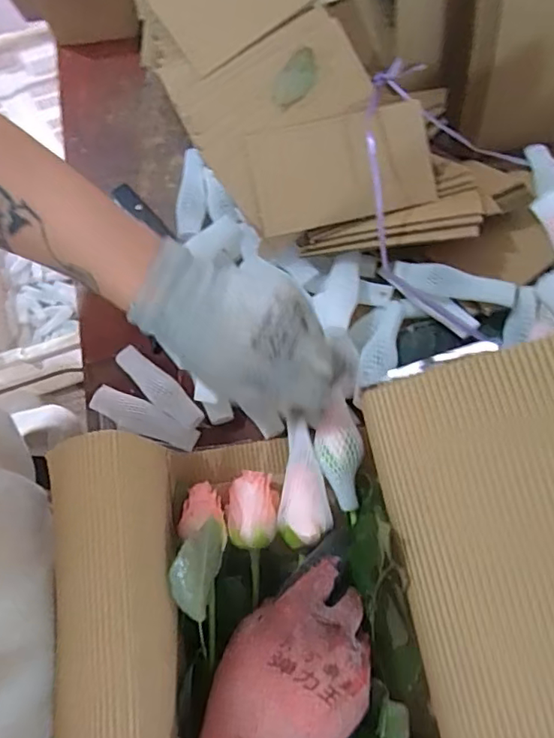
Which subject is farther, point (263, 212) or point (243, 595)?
point (263, 212)

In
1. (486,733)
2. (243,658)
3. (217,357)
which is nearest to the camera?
(486,733)

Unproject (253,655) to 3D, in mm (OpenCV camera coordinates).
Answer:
(-13, 152, 293)

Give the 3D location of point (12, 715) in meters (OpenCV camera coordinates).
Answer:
(-0.122, 0.160, 0.253)

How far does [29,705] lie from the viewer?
0.269 metres

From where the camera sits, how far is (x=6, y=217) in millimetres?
317

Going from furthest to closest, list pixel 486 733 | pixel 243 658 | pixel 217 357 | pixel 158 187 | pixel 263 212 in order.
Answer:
1. pixel 158 187
2. pixel 263 212
3. pixel 217 357
4. pixel 243 658
5. pixel 486 733

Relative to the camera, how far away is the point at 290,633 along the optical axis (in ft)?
0.955

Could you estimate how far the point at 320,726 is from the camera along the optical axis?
0.284 m

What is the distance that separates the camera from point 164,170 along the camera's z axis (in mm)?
535

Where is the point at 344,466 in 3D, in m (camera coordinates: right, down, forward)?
(0.045, 0.064, 0.364)

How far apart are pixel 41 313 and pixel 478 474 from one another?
1.321 metres

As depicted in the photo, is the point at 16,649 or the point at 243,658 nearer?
the point at 16,649

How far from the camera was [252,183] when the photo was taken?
1.421 feet

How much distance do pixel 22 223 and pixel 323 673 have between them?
299 millimetres

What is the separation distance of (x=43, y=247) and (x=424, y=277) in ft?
0.901

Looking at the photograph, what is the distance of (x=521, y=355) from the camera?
24.7 centimetres

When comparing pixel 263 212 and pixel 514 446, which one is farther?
pixel 263 212

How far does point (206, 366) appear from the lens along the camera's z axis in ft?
1.123

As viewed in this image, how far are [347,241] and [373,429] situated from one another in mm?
199

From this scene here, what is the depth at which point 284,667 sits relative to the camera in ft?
0.936

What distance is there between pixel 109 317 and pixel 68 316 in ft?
3.210

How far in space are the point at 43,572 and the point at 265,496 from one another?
137 millimetres
